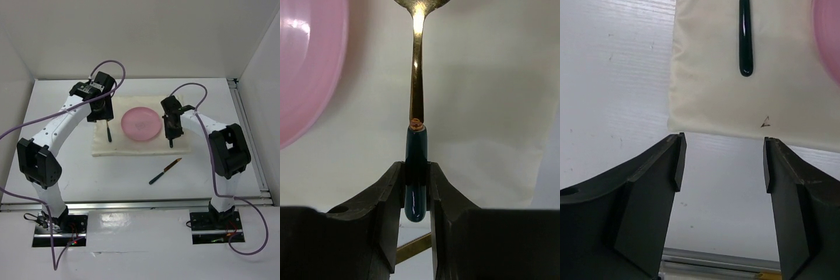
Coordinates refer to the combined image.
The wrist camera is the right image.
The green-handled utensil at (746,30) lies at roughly 294 millimeters from the camera.
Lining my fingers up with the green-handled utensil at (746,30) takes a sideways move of 18 millimeters right.
